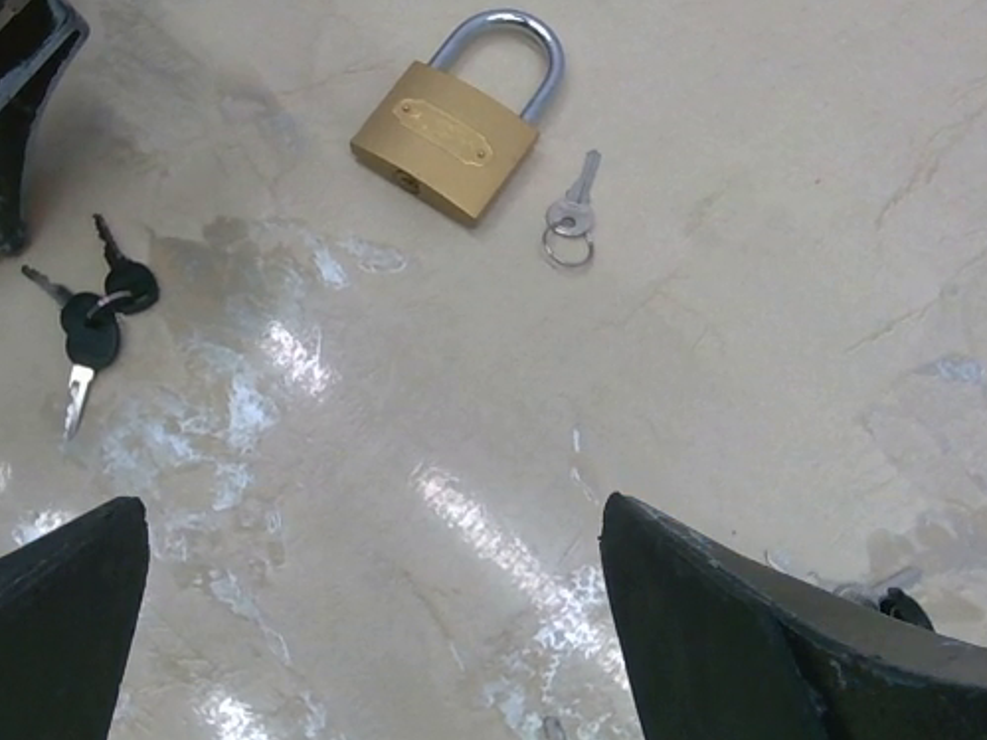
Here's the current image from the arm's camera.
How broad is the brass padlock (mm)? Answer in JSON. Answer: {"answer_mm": 66}
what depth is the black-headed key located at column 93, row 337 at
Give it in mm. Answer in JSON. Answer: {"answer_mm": 331}
